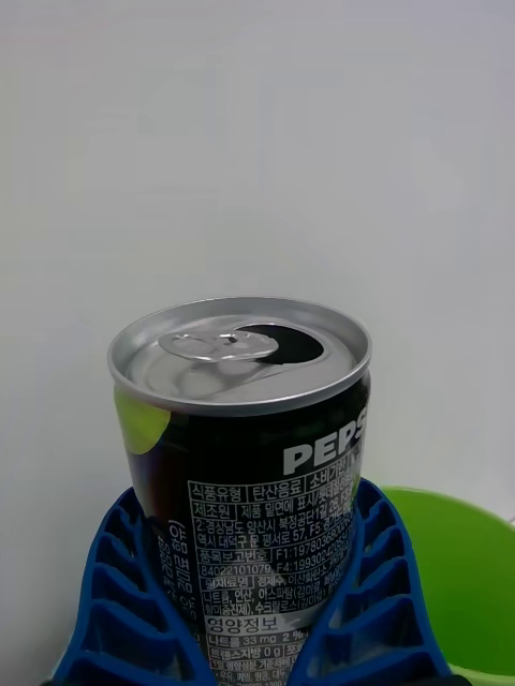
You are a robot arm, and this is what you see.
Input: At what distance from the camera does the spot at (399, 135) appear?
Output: about 11 inches
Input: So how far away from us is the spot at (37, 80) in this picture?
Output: about 7 inches
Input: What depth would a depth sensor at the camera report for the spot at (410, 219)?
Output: about 13 inches
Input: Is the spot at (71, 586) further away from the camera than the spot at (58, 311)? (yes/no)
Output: yes
